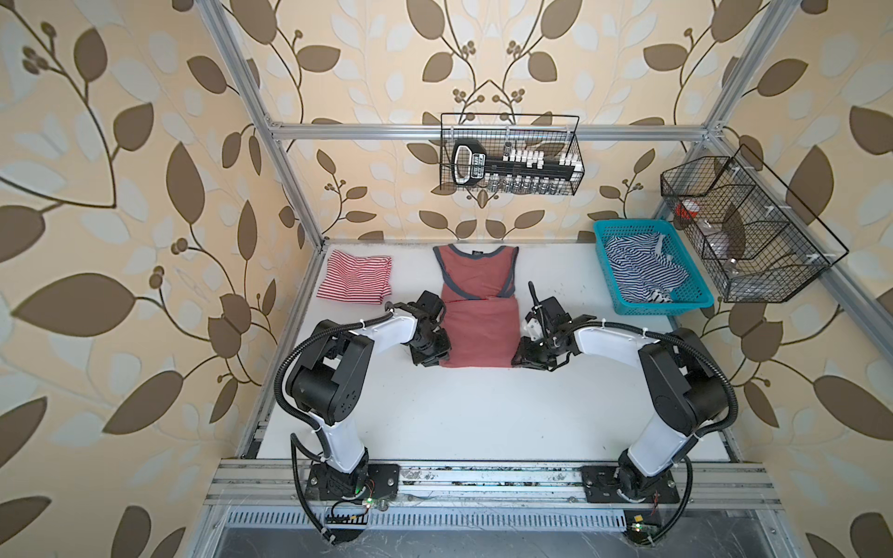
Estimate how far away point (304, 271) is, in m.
1.21
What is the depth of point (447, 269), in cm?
113.2
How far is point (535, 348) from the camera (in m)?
0.83
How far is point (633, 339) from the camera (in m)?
0.56
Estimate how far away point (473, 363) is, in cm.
92.5
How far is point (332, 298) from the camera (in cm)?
105.2
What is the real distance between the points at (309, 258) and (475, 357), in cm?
72.8
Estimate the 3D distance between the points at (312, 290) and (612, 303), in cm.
95.8
